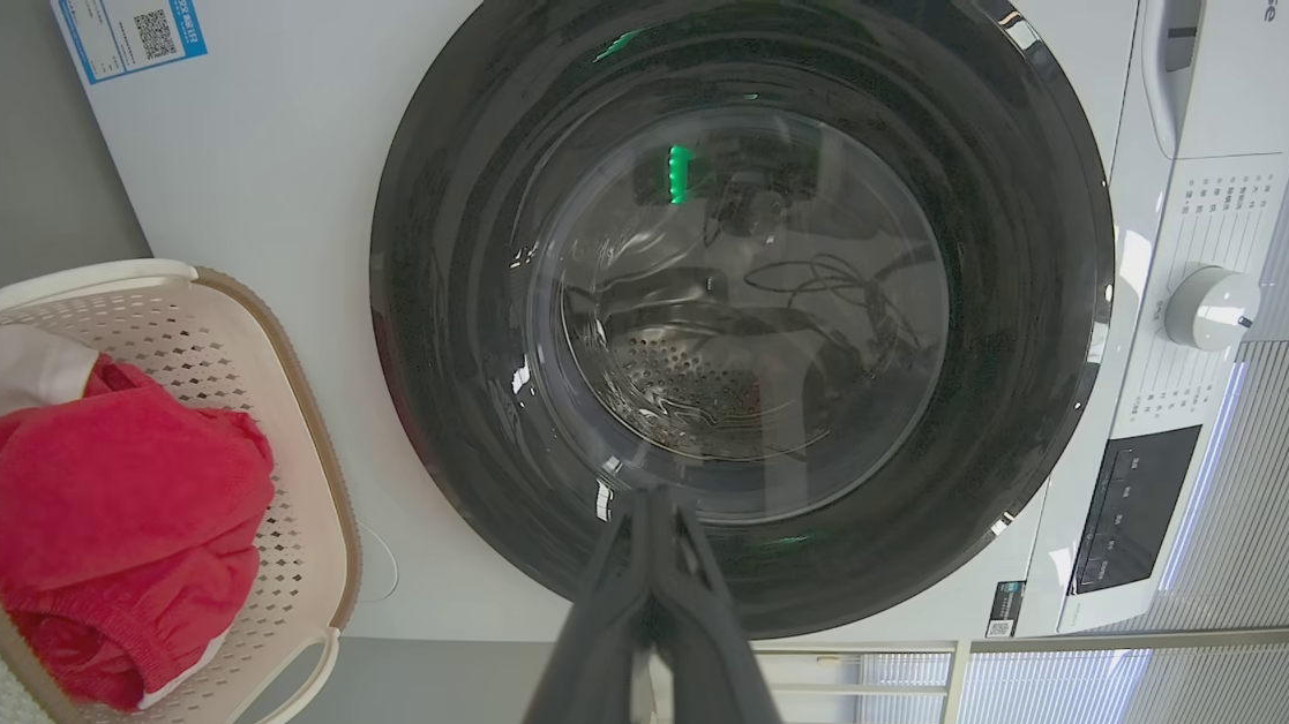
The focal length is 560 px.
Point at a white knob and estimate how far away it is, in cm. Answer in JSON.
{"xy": [1209, 304], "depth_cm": 31.6}
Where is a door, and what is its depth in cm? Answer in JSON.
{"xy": [736, 311], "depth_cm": 39.7}
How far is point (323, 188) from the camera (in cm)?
35.5
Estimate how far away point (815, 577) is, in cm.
40.0
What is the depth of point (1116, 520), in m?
0.405
